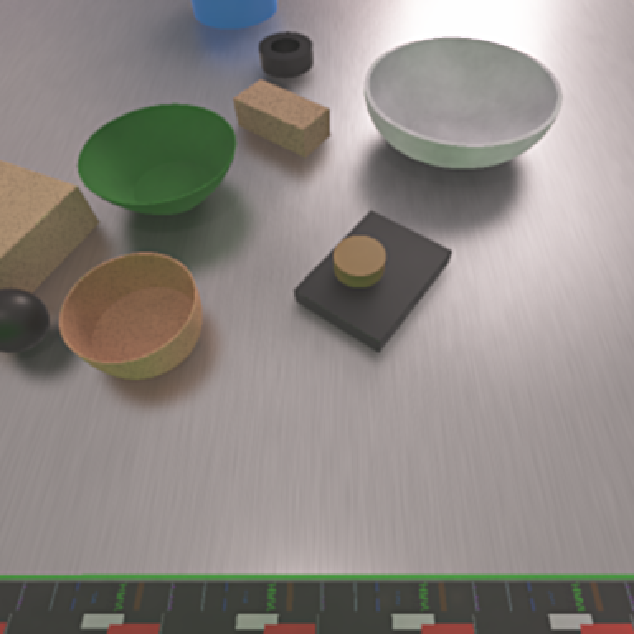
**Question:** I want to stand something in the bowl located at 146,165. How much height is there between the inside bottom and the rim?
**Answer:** 4 cm

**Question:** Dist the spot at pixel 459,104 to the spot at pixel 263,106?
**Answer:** 19 cm

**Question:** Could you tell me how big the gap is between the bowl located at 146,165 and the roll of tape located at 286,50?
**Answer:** 13 cm

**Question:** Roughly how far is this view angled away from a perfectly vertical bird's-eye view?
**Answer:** 33 degrees

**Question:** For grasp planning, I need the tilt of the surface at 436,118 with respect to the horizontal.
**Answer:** 2 degrees

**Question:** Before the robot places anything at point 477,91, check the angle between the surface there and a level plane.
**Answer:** 35 degrees

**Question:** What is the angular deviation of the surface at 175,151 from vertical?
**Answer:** 44 degrees

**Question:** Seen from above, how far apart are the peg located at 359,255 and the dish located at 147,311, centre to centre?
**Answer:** 16 cm

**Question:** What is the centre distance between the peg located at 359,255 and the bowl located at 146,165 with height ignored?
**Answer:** 19 cm

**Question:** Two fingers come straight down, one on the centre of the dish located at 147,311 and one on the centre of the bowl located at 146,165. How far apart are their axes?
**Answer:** 14 cm

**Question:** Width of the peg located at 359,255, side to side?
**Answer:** 4 cm

